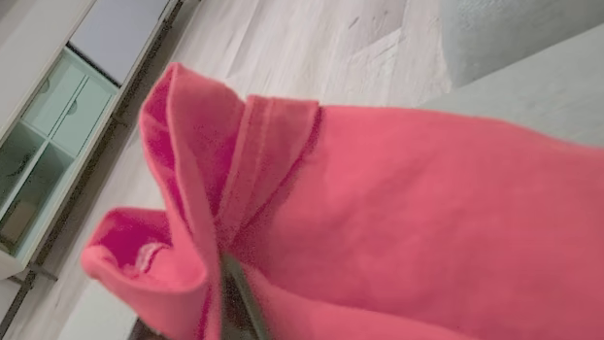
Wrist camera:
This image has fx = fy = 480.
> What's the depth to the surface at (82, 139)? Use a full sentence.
The camera sees the surface at (82, 139) at a depth of 2.00 m.
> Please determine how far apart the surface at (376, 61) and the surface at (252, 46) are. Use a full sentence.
The surface at (252, 46) lies at a distance from the surface at (376, 61) of about 0.74 m.
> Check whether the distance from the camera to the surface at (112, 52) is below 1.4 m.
no
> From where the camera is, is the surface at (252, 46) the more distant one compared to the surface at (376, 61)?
yes
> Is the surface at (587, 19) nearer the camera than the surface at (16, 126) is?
yes
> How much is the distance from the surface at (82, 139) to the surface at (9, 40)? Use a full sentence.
The vector from the surface at (82, 139) to the surface at (9, 40) has a length of 0.72 m.
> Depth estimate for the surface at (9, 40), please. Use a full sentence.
From the look of it, the surface at (9, 40) is 2.20 m from the camera.
